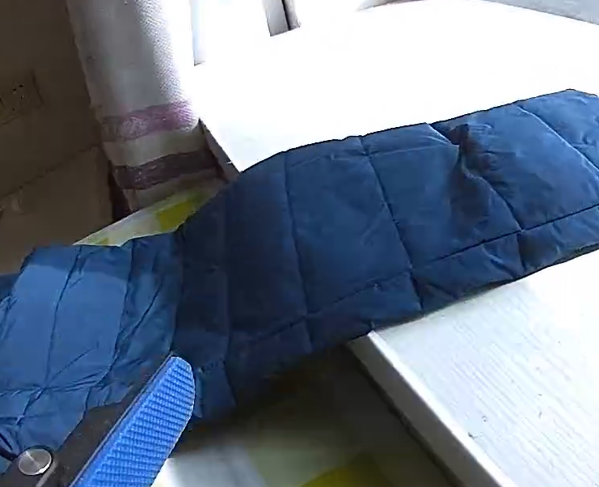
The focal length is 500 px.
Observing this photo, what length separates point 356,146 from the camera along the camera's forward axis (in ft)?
0.99

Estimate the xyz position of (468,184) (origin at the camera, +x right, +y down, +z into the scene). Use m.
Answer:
(0.083, -0.029, 0.236)

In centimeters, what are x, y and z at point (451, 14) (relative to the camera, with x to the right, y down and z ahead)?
(19.2, -30.5, 59.2)

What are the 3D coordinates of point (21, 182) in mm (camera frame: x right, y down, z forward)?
(-698, -136, 1096)

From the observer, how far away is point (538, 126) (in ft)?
0.80

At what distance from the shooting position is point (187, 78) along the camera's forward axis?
0.46 meters

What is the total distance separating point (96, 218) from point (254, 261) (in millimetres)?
685

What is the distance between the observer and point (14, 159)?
41.90 inches

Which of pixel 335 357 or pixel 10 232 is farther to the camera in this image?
pixel 10 232

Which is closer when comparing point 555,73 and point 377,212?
point 377,212

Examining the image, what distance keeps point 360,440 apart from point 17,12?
3.692 ft

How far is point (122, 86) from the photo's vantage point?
446 millimetres

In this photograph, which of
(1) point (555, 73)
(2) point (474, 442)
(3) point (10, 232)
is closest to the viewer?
(2) point (474, 442)

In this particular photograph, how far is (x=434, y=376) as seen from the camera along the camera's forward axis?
0.18 metres

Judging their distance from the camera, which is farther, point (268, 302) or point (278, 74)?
point (278, 74)

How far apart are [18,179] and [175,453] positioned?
41.87 inches

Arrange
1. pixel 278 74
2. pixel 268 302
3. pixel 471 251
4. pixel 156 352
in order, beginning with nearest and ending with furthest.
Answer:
pixel 471 251 < pixel 268 302 < pixel 156 352 < pixel 278 74

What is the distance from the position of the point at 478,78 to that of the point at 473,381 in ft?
1.01

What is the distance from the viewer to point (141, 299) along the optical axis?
1.104 ft

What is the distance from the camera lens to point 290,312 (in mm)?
233

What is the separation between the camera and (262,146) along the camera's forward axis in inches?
15.35

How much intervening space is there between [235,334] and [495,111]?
196mm

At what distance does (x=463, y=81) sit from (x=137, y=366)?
13.29 inches
